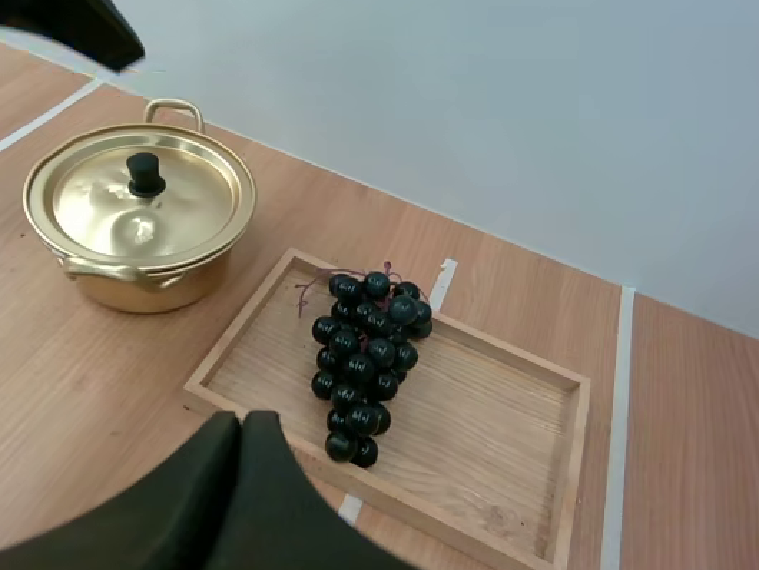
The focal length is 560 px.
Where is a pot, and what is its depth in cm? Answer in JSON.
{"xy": [139, 271], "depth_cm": 36.8}
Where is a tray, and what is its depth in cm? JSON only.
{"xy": [491, 424], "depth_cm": 40.1}
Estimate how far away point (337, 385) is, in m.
0.360
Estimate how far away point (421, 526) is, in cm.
34.8
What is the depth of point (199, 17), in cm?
53.7
